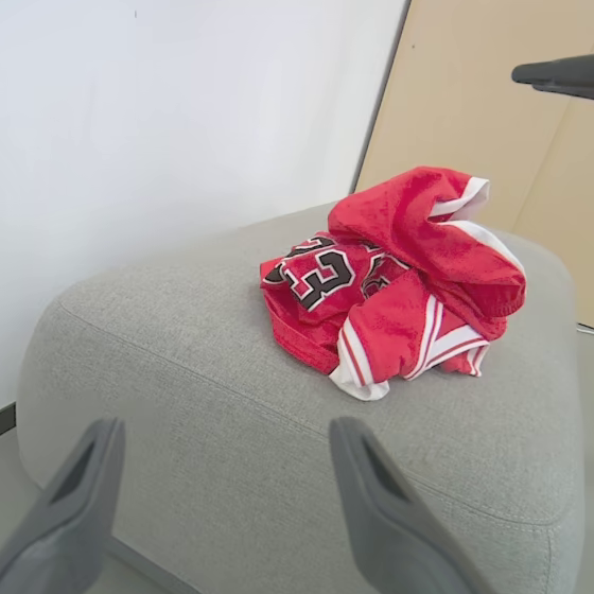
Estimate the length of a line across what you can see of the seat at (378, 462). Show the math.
Actual size ≈ 51.7 cm
Endpoints: (17, 405), (585, 496)
Size in the image = √((585 − 17)² + (496 − 405)²) = 575 px
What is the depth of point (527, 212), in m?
1.553
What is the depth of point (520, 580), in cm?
35.4
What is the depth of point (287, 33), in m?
1.041
